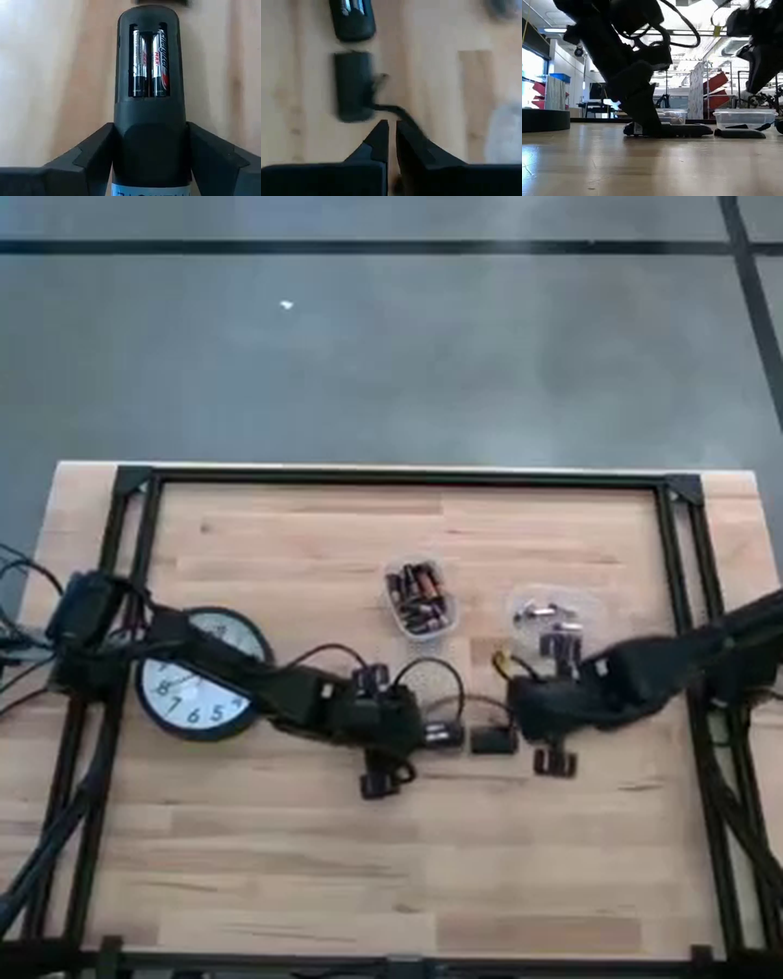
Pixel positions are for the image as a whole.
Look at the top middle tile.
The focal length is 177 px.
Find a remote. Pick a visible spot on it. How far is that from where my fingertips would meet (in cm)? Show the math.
Where the fingertips would meet: at (395, 128), depth ≈ 10.9 cm
Remote: at (352, 19), depth ≈ 17.6 cm
Forward = object depth - fingertip depth = 17.6 - 10.9 = 6.7 cm
Right of the fingertips ≈ -3.7 cm
Down from the fingertips ≈ -9.7 cm
Straight-line distance = sqrt(forward^2 + right^2 + down^2) = sqrt(6.7^2 + (-3.7)^2 + (-9.7)^2) = 12.4 cm
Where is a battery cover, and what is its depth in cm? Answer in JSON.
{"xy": [353, 93], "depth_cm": 17.7}
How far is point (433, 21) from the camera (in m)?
0.192
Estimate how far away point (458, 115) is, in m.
0.191
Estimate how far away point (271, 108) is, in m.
0.168
